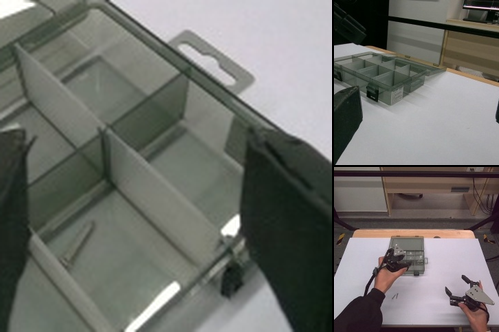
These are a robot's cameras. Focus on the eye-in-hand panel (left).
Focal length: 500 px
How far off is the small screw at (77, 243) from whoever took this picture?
Somewhere near 21.2 cm.

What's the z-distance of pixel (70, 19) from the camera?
Looks like 23.6 cm.

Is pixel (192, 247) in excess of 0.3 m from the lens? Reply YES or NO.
NO

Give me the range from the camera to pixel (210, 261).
About 17.0 cm.

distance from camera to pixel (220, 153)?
That's 23.7 cm.

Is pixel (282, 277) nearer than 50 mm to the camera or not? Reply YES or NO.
NO

